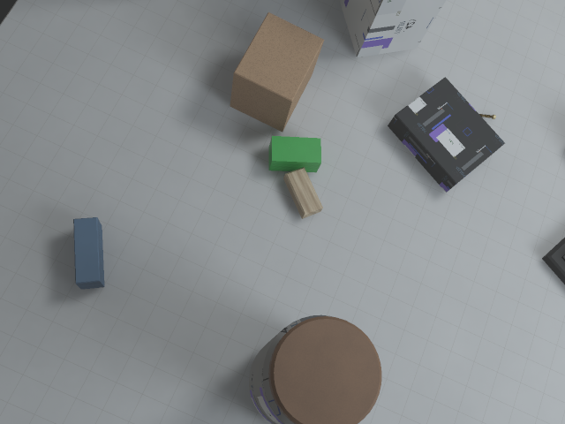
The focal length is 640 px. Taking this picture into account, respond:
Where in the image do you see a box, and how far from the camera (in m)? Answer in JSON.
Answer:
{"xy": [445, 133], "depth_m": 0.607}

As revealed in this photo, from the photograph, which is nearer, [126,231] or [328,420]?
[328,420]

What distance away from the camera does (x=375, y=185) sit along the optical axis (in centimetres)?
61.2

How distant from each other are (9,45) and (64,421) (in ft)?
1.130

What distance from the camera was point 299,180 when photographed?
58.8 centimetres

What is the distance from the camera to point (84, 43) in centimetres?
61.6

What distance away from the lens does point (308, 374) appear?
41.0 centimetres

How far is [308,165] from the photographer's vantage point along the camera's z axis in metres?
0.591

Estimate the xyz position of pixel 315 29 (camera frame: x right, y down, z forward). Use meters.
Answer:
(0.034, -0.187, 0.653)

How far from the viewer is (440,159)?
0.599m

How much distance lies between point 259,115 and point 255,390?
256 mm

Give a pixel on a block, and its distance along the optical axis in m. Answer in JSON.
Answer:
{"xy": [303, 193], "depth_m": 0.585}

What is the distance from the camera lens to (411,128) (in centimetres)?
60.4

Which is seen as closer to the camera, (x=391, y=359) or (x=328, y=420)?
(x=328, y=420)

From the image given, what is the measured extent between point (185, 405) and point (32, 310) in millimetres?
150

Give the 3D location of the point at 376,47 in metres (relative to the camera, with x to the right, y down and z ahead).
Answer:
(0.094, -0.165, 0.638)

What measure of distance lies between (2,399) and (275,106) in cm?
33.2

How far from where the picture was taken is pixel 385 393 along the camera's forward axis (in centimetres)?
55.7
